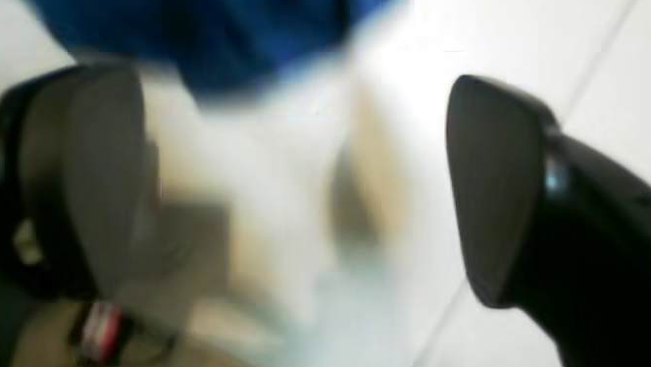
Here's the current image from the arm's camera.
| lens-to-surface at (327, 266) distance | 20.5 centimeters |
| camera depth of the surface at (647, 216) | 6.7 centimeters |
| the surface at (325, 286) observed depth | 20.7 centimeters |
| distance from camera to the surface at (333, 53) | 19.2 centimeters |
